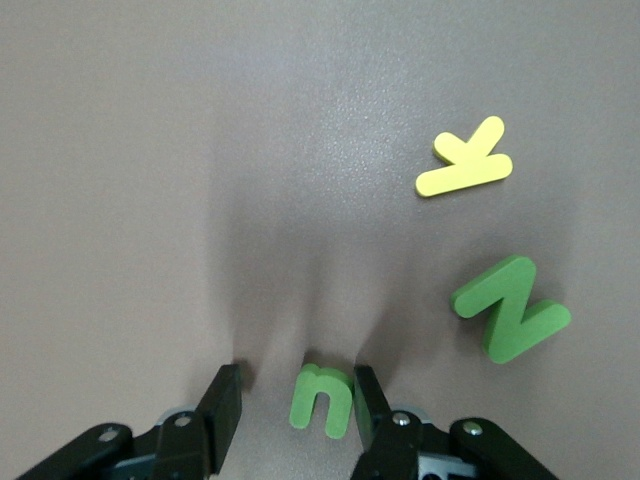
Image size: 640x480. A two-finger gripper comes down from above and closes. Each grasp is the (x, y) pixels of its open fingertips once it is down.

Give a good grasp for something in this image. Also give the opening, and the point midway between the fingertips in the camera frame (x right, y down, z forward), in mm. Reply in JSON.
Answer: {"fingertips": [[444, 347], [570, 264]], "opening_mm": 54, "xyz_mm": [68, 24, 142]}

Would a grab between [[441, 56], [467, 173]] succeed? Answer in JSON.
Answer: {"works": false, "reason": "finger_hits_object"}

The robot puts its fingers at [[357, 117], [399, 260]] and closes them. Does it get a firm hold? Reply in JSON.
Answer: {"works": false, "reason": "misses"}

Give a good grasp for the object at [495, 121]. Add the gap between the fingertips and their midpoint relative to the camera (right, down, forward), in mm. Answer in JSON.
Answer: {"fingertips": [[442, 102], [469, 218]], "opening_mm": 44, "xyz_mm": [49, -30, 142]}

